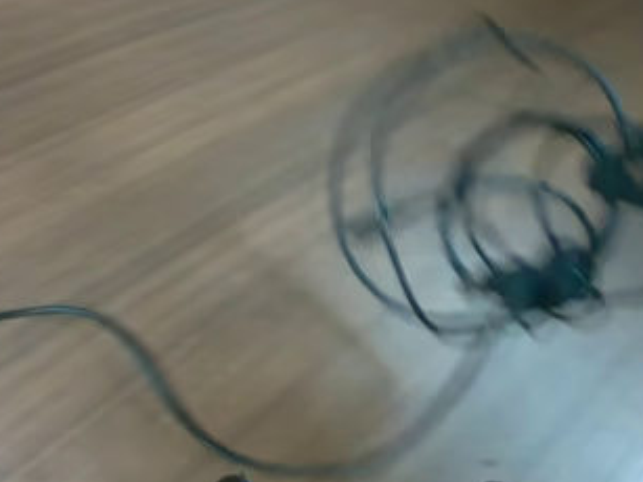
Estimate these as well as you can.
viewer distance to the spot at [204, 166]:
17 inches
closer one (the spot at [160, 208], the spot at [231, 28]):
the spot at [160, 208]
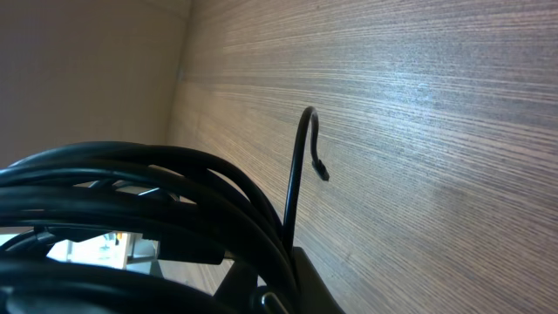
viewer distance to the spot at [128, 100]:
30 inches
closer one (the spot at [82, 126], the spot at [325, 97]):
the spot at [325, 97]
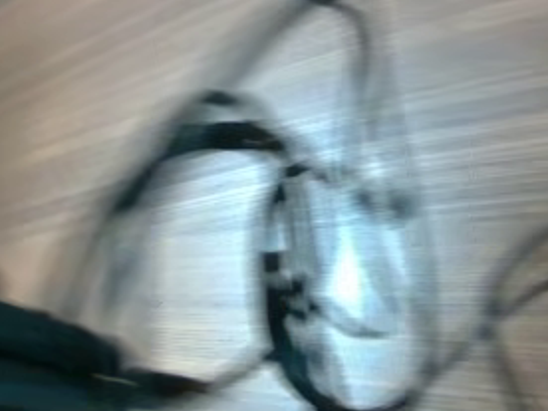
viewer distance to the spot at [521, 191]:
13 inches
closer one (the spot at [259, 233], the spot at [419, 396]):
the spot at [419, 396]
